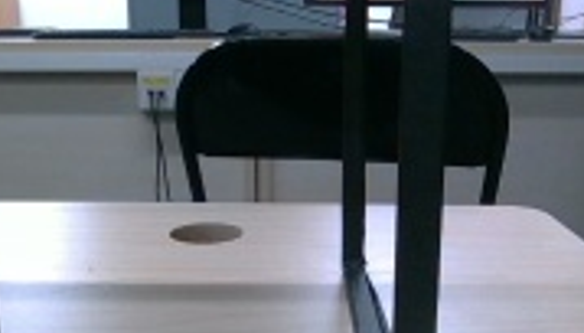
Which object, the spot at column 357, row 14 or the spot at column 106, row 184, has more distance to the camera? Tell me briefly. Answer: The spot at column 106, row 184, by depth.
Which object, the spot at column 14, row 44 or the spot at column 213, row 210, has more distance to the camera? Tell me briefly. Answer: The spot at column 14, row 44, by depth.
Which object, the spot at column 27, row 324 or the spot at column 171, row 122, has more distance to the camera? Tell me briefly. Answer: The spot at column 171, row 122, by depth.
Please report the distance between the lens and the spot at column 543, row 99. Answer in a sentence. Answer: That's 1.58 meters.
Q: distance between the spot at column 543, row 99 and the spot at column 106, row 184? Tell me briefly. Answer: roughly 0.98 meters
